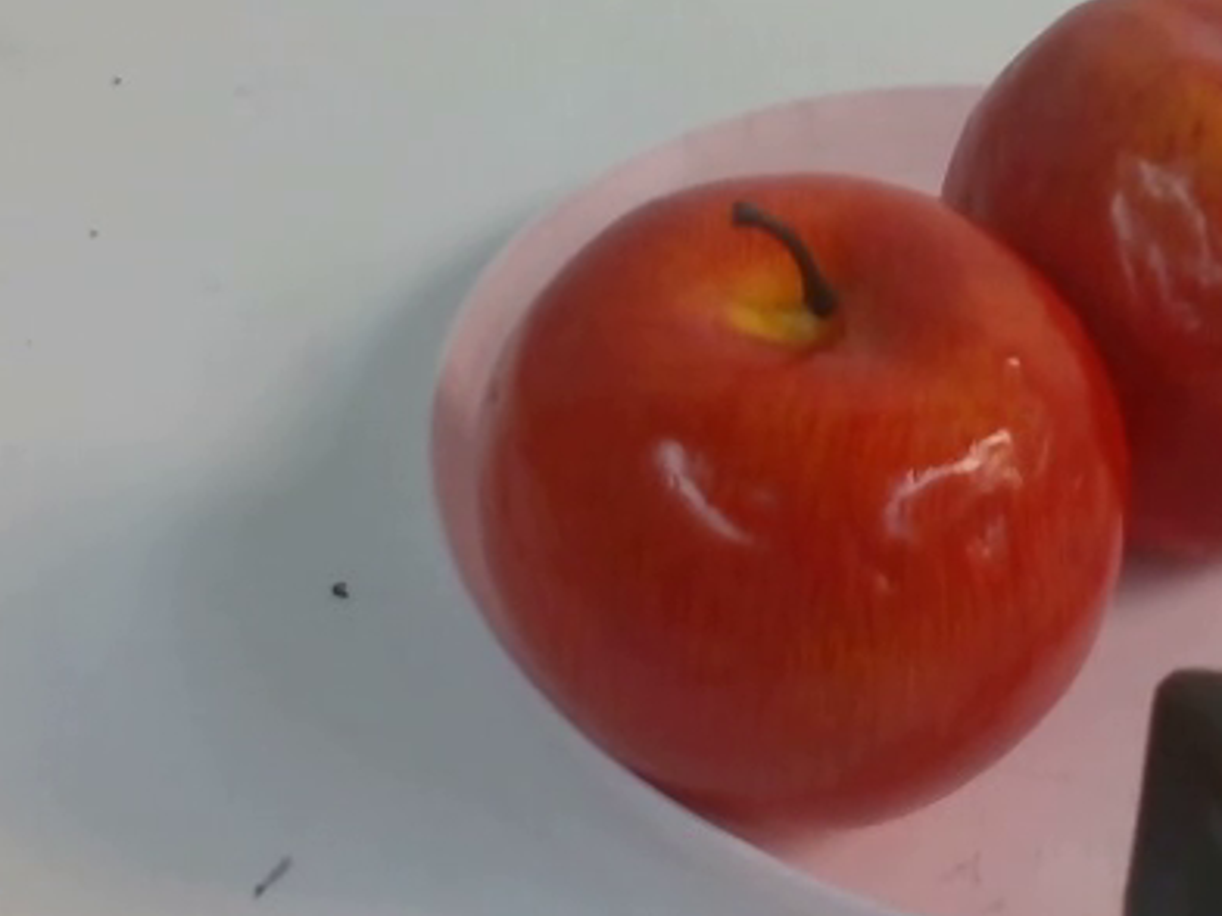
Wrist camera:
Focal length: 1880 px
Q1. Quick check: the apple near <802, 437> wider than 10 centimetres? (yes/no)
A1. No

